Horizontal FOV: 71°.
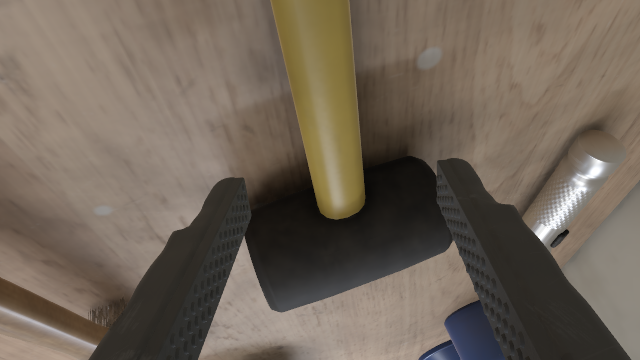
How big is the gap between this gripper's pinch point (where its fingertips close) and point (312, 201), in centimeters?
5.5

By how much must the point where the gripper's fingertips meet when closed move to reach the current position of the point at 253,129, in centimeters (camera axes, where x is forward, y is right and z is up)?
(3.2, -3.7, 2.6)

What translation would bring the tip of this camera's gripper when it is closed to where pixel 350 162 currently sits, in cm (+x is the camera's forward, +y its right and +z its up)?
(1.7, 0.5, 1.0)

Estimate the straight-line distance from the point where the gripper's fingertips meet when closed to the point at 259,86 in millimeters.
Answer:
54

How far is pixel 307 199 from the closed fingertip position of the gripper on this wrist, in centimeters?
5.8

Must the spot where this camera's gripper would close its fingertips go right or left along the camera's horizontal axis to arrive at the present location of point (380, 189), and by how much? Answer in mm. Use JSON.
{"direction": "right", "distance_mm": 22}

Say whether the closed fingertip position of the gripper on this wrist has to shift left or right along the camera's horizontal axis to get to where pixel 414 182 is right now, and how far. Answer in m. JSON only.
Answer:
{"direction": "right", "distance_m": 0.039}

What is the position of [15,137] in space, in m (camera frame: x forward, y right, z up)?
(0.166, -0.112, 0.016)

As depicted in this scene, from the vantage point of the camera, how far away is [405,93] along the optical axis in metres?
0.213

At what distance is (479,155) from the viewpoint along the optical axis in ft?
0.915

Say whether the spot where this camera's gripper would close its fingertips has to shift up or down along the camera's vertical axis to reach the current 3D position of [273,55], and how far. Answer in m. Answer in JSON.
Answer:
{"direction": "up", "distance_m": 0.051}

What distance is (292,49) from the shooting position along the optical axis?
13.9 centimetres

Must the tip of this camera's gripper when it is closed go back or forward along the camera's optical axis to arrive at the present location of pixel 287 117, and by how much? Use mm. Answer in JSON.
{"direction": "forward", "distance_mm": 33}

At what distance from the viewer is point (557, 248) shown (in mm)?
482

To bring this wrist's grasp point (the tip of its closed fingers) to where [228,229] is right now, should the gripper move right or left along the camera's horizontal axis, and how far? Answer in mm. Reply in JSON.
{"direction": "left", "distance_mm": 37}

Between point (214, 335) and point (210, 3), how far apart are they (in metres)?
0.300

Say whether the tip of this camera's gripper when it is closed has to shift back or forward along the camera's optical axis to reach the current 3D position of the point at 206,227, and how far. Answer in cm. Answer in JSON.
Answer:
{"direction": "back", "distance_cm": 3.6}

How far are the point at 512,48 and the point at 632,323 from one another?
40.7 cm

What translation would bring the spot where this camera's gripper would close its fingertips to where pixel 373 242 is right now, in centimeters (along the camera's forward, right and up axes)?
(4.6, 1.8, -2.7)

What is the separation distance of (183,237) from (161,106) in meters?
0.068
